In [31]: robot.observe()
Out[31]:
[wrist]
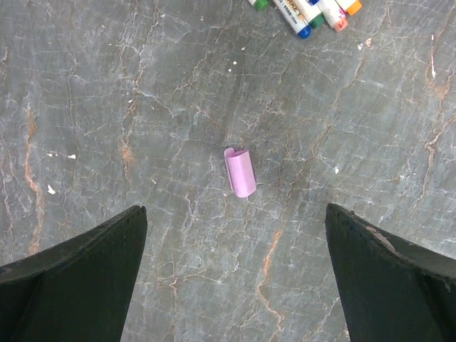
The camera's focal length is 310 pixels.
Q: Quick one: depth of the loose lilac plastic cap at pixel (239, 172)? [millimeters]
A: 270 mm
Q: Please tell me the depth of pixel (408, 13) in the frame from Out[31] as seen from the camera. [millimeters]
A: 236 mm
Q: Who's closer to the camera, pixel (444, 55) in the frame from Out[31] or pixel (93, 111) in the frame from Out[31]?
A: pixel (444, 55) in the frame from Out[31]
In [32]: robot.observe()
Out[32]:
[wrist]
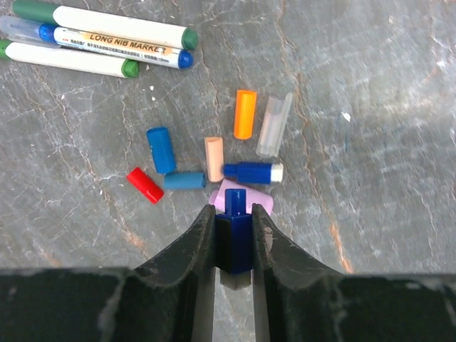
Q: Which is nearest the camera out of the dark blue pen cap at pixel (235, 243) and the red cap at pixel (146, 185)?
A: the dark blue pen cap
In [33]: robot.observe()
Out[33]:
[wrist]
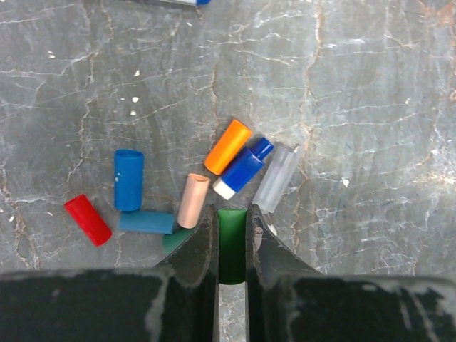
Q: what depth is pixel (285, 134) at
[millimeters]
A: 176 mm
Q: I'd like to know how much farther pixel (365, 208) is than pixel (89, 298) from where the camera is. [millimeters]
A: 161 mm
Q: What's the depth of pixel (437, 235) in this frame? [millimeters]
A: 204 mm
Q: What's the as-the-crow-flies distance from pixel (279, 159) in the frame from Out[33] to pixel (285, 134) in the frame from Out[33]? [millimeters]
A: 15 mm
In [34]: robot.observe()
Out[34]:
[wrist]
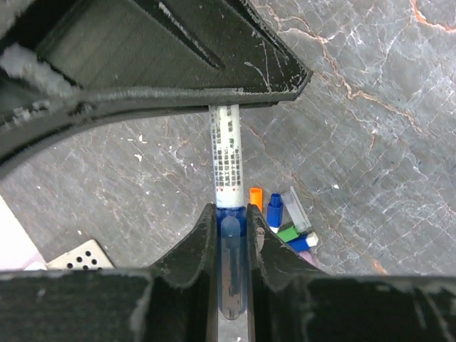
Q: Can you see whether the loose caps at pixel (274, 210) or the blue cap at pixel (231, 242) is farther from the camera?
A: the loose caps
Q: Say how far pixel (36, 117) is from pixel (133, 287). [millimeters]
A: 63 mm
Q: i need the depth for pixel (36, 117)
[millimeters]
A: 78 mm
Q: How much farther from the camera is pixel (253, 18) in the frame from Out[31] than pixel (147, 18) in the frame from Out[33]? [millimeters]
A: 100 mm
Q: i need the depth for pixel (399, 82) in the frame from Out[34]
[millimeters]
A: 223 mm
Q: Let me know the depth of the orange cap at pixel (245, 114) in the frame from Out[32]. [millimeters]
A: 200 mm
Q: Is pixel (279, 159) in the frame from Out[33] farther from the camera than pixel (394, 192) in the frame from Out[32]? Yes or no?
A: no
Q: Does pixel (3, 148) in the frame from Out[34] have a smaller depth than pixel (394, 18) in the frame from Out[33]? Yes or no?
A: yes
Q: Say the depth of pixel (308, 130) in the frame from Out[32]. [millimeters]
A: 203 mm
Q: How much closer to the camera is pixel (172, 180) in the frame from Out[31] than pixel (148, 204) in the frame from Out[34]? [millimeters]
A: 88 mm
